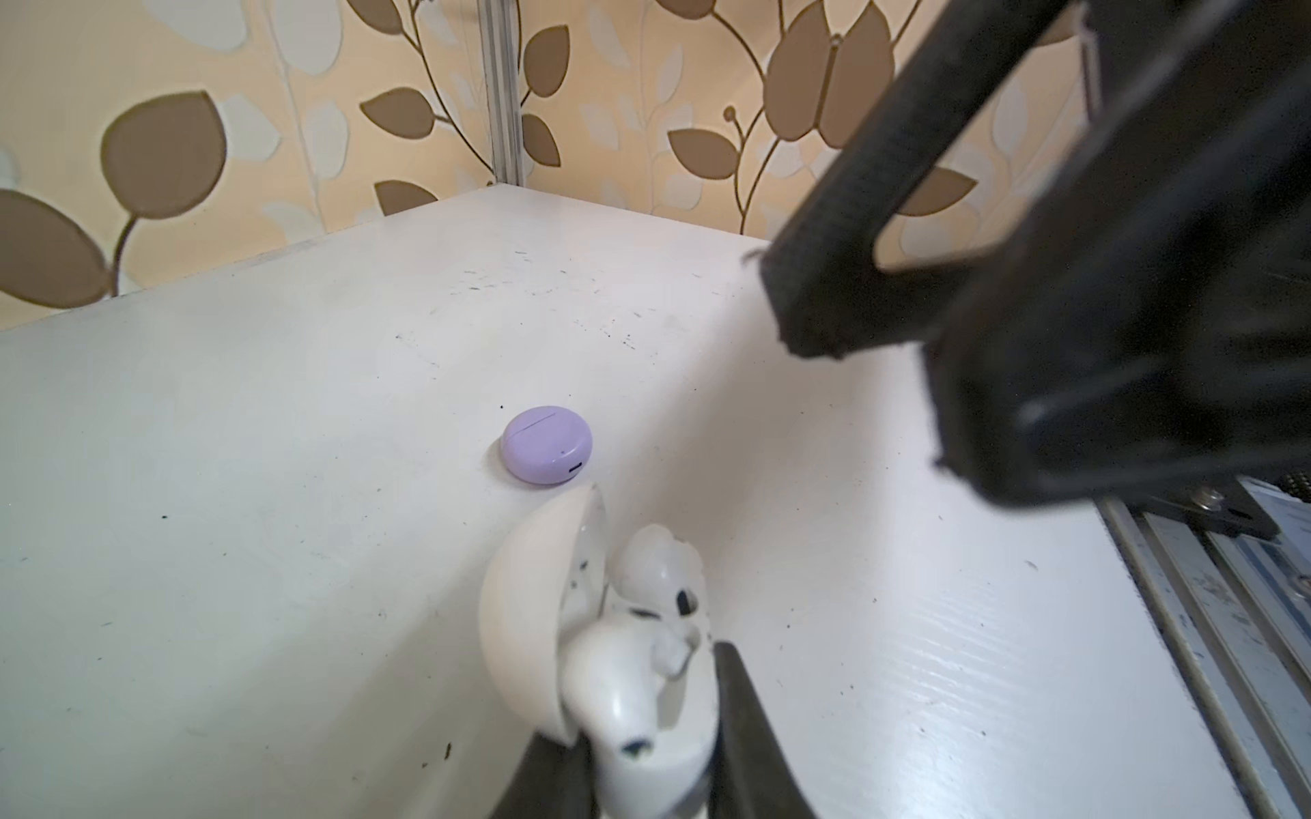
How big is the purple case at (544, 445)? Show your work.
Actual size ≈ 4.9 cm
Edges: (500, 445), (592, 445)
Size in pixels = 592 - 500 = 92 px
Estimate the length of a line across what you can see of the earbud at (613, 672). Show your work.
Actual size ≈ 1.6 cm
Edges: (562, 651), (659, 692)
Size in pixels = √((659 - 562)² + (692 - 651)²) = 105 px
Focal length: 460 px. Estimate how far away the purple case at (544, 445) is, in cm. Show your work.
Depth = focal length × actual size / size in pixels = 460 × 4.9 / 92 = 24.5 cm
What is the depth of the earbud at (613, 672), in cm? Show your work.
Depth = focal length × actual size / size in pixels = 460 × 1.6 / 105 = 7.0 cm
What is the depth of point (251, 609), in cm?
18.4
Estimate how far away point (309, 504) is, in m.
0.226
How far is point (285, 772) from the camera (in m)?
0.146
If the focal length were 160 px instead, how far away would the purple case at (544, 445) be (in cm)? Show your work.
Depth = focal length × actual size / size in pixels = 160 × 4.9 / 92 = 8.5 cm
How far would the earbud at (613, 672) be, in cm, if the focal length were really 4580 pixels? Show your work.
Depth = focal length × actual size / size in pixels = 4580 × 1.6 / 105 = 69.8 cm
